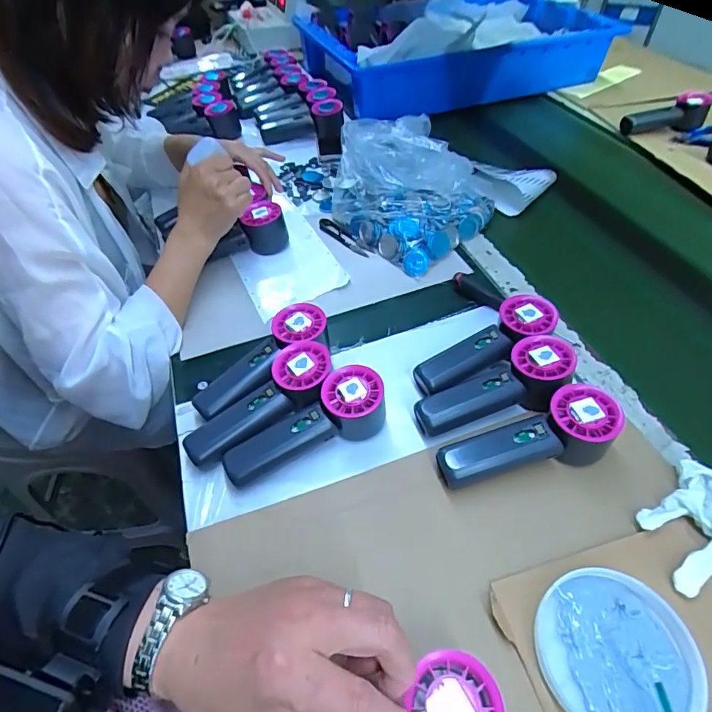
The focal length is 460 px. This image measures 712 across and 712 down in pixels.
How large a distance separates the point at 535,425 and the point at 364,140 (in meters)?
0.471

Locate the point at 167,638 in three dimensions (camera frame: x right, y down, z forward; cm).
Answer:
(-10.9, 16.5, 27.0)

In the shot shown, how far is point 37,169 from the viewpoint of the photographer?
0.418 meters

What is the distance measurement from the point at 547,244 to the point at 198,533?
608 millimetres

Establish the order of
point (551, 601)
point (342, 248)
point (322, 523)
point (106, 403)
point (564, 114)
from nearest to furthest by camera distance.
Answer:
point (551, 601)
point (322, 523)
point (106, 403)
point (342, 248)
point (564, 114)

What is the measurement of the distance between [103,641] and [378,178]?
0.592m

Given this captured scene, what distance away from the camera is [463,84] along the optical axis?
936 mm

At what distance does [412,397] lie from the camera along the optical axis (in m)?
0.481

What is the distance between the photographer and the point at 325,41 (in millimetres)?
966

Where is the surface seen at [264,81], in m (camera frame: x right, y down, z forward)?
(-0.207, -0.618, 1.016)

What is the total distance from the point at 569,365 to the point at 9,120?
57.4 centimetres

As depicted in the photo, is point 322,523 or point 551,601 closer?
point 551,601

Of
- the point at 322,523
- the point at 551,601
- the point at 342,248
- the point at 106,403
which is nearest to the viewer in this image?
the point at 551,601

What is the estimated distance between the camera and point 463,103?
99.1cm

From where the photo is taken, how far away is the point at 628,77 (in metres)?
1.043

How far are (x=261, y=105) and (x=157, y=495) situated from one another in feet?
2.748

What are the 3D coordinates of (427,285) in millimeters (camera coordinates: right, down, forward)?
(92, -91, 589)

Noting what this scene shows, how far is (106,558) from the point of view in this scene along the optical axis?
317mm

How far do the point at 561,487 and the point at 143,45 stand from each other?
1.950ft

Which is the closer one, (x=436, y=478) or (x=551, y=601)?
(x=551, y=601)

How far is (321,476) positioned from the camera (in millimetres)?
417

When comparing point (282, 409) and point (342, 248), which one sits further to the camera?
point (342, 248)

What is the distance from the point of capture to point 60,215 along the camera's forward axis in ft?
1.420
